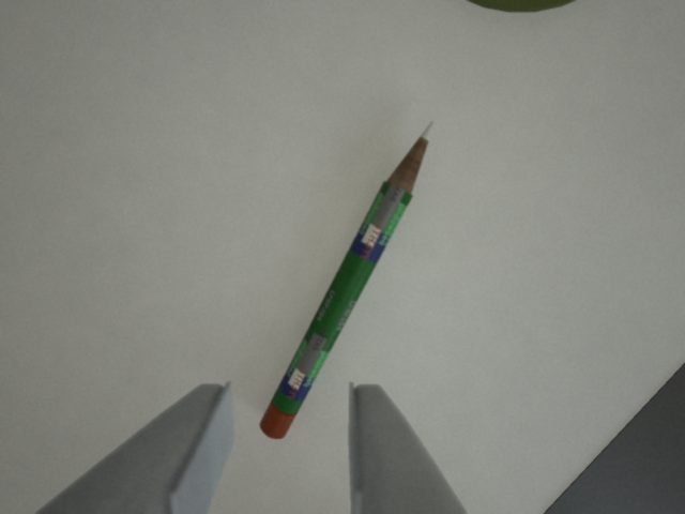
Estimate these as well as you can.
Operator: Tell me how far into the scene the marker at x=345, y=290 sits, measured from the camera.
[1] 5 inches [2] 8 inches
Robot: [1] 5 inches
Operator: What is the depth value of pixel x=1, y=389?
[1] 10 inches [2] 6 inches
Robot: [2] 6 inches
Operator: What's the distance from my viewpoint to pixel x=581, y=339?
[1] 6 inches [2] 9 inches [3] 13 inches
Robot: [1] 6 inches
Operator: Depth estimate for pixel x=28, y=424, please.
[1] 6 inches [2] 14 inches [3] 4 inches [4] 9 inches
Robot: [1] 6 inches
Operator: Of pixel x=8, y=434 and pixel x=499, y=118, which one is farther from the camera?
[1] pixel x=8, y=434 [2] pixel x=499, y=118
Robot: [1] pixel x=8, y=434
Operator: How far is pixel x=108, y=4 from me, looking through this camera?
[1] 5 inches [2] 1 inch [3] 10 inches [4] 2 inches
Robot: [1] 5 inches
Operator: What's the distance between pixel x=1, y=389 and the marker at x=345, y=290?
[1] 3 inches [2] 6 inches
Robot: [2] 6 inches
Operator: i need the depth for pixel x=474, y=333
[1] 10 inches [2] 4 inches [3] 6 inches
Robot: [3] 6 inches
